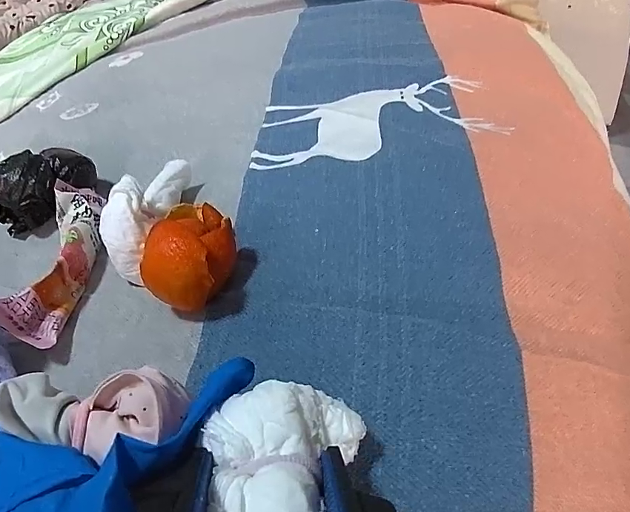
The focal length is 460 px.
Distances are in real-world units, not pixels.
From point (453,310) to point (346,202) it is 8.2 cm.
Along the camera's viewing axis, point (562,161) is 24.8 cm out.
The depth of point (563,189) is 23.0 cm.
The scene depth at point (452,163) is 24.1 cm.
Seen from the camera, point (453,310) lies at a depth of 17.9 cm.
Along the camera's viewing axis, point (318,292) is 19.6 cm out.
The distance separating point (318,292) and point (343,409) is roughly 7.5 cm.
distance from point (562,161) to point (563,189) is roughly 3.0 cm
